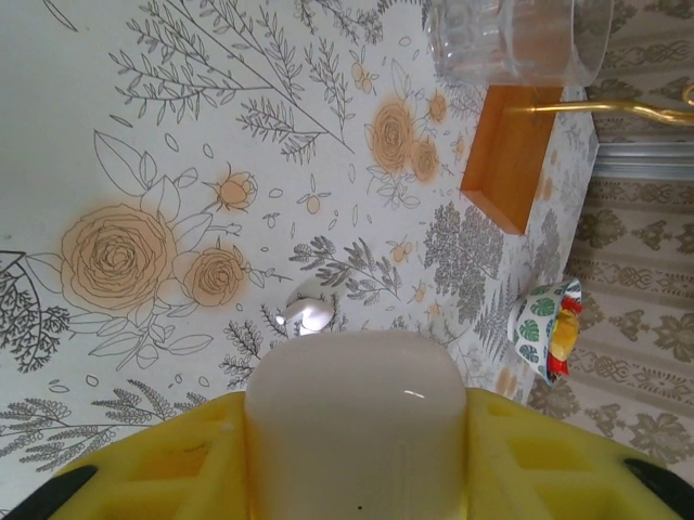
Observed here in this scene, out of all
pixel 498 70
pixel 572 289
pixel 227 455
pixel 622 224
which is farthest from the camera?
pixel 622 224

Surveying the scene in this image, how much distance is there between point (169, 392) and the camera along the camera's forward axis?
0.589 ft

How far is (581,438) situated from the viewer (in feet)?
0.22

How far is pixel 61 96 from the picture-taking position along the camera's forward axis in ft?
0.44

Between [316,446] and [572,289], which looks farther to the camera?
[572,289]

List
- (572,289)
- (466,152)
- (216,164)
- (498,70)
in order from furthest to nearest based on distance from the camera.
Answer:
(572,289) → (466,152) → (498,70) → (216,164)

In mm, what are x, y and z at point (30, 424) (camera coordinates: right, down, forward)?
(-109, 56, 143)

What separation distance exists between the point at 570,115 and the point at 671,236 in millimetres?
265

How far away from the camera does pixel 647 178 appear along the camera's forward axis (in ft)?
2.17

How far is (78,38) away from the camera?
13.4 cm

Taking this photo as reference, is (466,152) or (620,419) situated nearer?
(466,152)

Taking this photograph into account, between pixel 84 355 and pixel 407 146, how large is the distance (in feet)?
0.70

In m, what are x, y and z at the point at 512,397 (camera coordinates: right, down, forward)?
(0.211, 0.178, 0.548)

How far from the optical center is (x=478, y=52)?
26.1 centimetres

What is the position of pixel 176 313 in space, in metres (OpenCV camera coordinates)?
(-0.073, 0.022, 0.176)

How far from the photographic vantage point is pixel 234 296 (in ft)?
0.65

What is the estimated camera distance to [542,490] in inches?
2.25

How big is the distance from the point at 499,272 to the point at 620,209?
1.238 ft

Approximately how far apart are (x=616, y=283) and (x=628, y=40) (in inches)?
13.44

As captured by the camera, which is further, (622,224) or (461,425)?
(622,224)

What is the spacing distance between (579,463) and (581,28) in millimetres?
296

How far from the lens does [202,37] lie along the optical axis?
16.3 centimetres

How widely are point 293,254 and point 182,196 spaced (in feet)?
0.22
